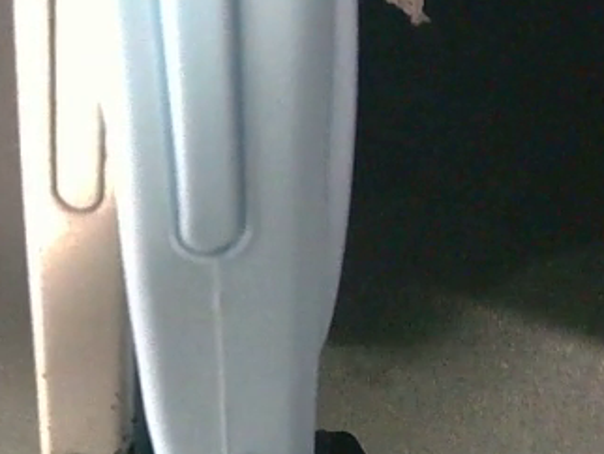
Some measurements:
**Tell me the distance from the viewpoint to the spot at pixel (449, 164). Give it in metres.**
Maybe 0.102 metres.

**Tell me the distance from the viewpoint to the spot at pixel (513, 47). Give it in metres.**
Maybe 0.090 metres.

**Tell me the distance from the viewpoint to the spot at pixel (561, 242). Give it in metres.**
Maybe 0.097 metres.

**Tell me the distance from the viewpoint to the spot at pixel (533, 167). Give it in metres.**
Maybe 0.095 metres.

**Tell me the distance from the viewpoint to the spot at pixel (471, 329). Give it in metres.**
Maybe 0.111 metres.

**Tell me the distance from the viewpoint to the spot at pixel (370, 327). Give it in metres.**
Maybe 0.124 metres.

